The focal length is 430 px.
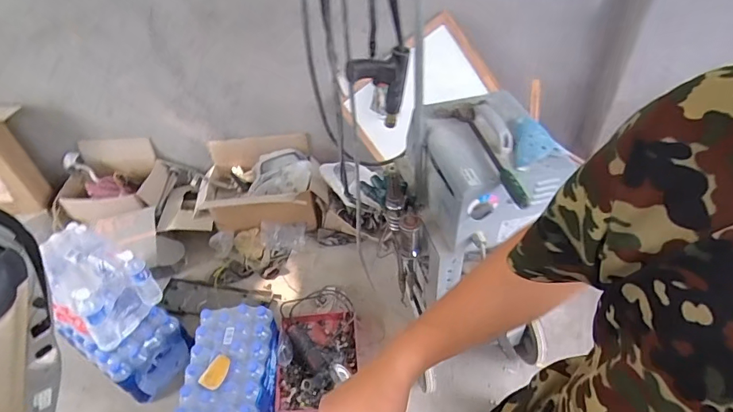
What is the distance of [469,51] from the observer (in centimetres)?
151.5

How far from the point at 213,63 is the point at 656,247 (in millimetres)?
1603

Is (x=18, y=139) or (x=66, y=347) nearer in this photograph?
(x=66, y=347)

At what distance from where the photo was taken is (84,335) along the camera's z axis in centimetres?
127.9

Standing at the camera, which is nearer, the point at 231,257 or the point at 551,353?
the point at 551,353

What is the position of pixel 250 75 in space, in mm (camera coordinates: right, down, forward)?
(-426, -481, 1582)

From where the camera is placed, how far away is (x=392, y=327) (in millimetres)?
1519

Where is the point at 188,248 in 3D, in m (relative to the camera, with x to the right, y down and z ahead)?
(-0.719, 0.173, 1.741)

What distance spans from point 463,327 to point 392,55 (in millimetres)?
614

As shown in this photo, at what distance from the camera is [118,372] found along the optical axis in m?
1.255

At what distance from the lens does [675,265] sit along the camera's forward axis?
0.693ft

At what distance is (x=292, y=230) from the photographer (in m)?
1.798

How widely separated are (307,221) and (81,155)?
3.144 feet

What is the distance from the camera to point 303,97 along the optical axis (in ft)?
5.390

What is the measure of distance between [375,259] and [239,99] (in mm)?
813

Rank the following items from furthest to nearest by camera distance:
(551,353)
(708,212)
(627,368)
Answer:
(551,353), (627,368), (708,212)

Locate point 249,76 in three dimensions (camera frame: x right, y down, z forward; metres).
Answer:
(-0.434, -0.478, 1.587)

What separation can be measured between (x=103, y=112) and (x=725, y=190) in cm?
192.7

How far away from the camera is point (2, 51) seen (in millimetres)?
1491

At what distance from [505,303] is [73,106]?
5.929 feet

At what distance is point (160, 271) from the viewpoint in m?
1.633

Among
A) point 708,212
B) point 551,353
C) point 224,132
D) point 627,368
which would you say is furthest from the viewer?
point 224,132

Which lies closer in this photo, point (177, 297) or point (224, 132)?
point (177, 297)
